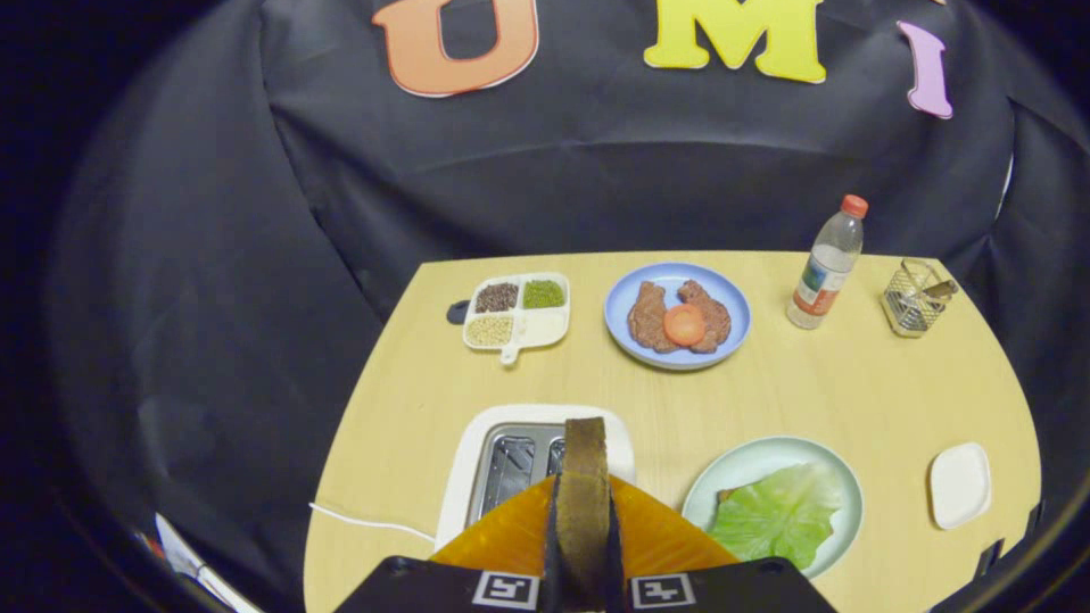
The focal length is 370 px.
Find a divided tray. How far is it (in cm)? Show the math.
Position in the image: (518, 313)
Opposite edges: (463, 325), (569, 313)
Apparent size = √((569 - 463)² + (325 - 313)²) = 107 px
Real size ≈ 15.8 cm
Distance from the camera = focal length × real size / apparent size = 370 × 15.8 / 107 = 54.6 cm
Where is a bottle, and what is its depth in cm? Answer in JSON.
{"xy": [826, 264], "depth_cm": 40.0}
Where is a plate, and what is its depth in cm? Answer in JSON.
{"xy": [757, 464], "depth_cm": 34.0}
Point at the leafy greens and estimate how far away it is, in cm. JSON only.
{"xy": [776, 515], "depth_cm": 28.5}
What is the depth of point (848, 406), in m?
0.382
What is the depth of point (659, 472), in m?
0.361
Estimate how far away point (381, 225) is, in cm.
66.3
